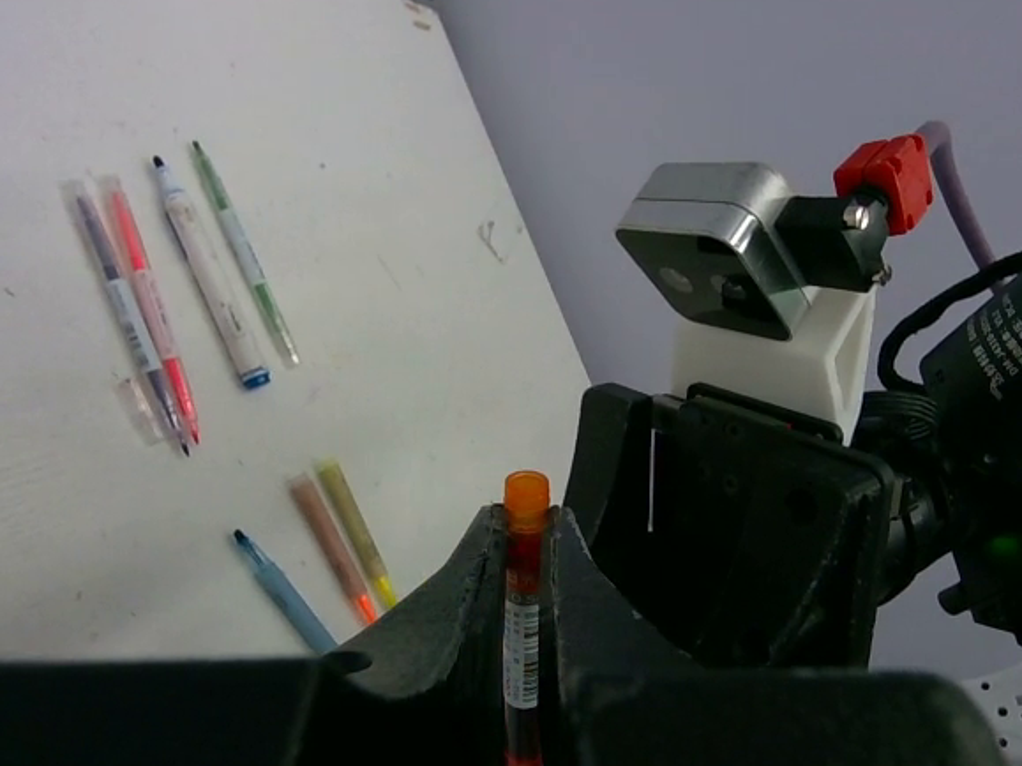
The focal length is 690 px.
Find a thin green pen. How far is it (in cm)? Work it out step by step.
Position in the image: (214, 186)
Endpoints: (193, 144), (295, 364)
Apparent size = sqrt((295 - 193)^2 + (364 - 144)^2) = 242 px
Physical size: about 14.5 cm
Distance from the camera = focal length * physical size / apparent size = 690 * 14.5 / 242 = 41.3 cm
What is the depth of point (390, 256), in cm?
54.1
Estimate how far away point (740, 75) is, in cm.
69.3
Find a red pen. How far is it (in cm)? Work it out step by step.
Position in the image: (143, 277)
Endpoints: (108, 176), (196, 441)
Apparent size = sqrt((196 - 108)^2 + (441 - 176)^2) = 279 px
Physical size: about 14.7 cm
Distance from the camera = focal length * physical size / apparent size = 690 * 14.7 / 279 = 36.4 cm
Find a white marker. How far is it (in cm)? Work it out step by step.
Position in the image: (202, 256)
Endpoints: (156, 157), (259, 385)
Apparent size = sqrt((259 - 156)^2 + (385 - 157)^2) = 250 px
Physical size: about 13.9 cm
Distance from the camera = focal length * physical size / apparent size = 690 * 13.9 / 250 = 38.4 cm
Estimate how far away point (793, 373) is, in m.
0.174
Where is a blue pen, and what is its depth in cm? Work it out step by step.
Position in the image: (127, 313)
Endpoints: (75, 183), (184, 452)
Apparent size = sqrt((184 - 75)^2 + (452 - 183)^2) = 290 px
Physical size: about 14.5 cm
Distance from the camera = focal length * physical size / apparent size = 690 * 14.5 / 290 = 34.5 cm
